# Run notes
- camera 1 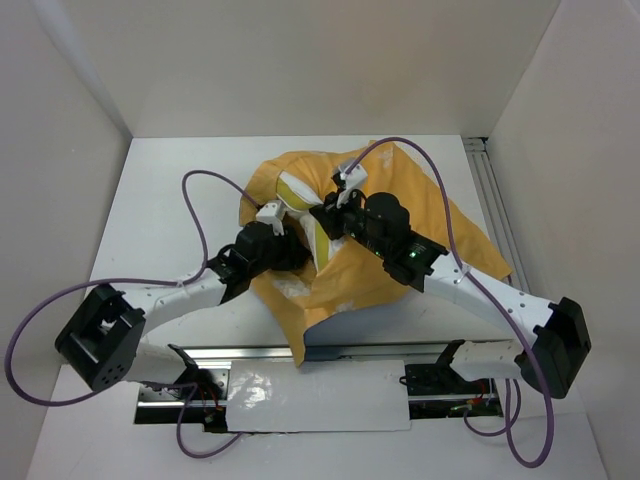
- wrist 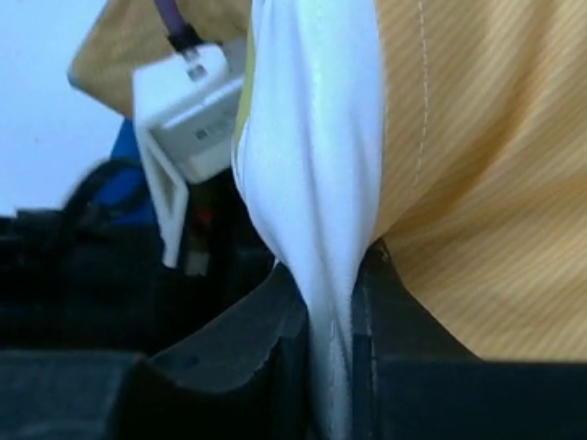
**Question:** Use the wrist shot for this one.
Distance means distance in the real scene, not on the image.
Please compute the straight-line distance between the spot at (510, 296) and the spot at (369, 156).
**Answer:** 64mm

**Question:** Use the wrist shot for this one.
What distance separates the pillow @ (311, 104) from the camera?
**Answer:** 120mm

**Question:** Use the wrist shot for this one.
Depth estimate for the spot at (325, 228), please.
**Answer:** 113mm

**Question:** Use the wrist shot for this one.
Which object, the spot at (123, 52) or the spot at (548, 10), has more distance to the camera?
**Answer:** the spot at (123, 52)

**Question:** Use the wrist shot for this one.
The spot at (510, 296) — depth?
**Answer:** 158mm

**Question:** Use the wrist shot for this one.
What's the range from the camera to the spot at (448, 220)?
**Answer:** 158mm

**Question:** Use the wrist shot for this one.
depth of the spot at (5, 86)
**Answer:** 585mm

